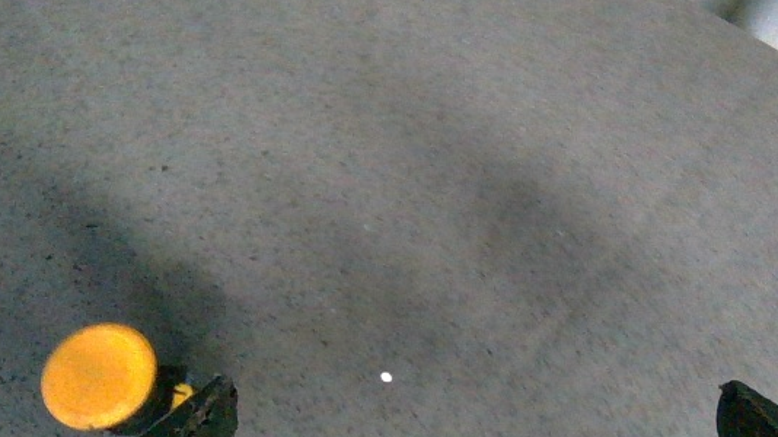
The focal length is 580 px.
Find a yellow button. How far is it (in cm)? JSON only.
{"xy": [101, 375], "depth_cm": 20.5}
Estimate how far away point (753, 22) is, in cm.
42.6
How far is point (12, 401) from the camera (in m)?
0.26
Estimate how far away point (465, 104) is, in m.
0.37
